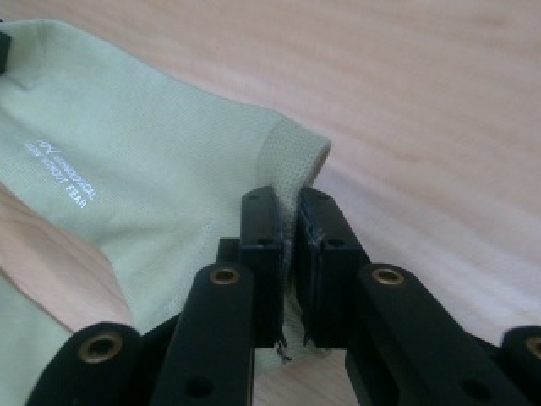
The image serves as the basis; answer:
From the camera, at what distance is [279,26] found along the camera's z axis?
0.663 ft

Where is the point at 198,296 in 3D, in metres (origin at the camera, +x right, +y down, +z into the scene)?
(-0.013, 0.017, 0.065)

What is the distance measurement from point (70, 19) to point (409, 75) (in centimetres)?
20.1

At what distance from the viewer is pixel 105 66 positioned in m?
0.158

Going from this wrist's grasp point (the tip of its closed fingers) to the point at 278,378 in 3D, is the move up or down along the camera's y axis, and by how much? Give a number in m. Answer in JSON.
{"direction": "down", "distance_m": 0.056}

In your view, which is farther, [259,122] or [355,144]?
[355,144]

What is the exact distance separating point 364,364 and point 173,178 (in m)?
0.090

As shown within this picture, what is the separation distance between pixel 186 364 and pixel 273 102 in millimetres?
150

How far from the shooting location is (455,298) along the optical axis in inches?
5.50

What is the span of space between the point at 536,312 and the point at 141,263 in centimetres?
14.0

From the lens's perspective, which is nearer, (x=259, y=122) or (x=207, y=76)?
(x=259, y=122)

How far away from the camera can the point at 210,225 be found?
0.115 metres

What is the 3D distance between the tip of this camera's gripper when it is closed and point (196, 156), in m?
0.043

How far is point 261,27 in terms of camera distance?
20.3cm

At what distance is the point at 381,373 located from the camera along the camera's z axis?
0.065 metres

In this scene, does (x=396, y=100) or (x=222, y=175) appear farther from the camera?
(x=396, y=100)

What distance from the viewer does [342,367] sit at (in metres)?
0.132

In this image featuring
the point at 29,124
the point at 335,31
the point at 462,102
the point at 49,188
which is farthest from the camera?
the point at 335,31

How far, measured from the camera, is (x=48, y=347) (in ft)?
0.457

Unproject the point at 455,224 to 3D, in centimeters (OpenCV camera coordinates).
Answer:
(7.4, 0.8, 15.1)

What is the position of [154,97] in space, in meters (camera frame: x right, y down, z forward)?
(-0.048, -0.044, 0.149)

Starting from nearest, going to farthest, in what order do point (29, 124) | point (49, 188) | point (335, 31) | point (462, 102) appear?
point (49, 188)
point (29, 124)
point (462, 102)
point (335, 31)

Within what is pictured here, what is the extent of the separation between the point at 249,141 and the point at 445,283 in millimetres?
91

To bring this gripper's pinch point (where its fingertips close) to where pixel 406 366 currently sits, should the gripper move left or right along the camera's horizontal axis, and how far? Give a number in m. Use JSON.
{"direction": "right", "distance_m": 0.017}

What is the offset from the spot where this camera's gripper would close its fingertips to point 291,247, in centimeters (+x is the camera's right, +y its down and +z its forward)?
(0.4, 0.5, -1.7)

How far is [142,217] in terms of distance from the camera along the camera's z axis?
122 millimetres

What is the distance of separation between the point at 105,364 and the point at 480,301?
5.25 inches
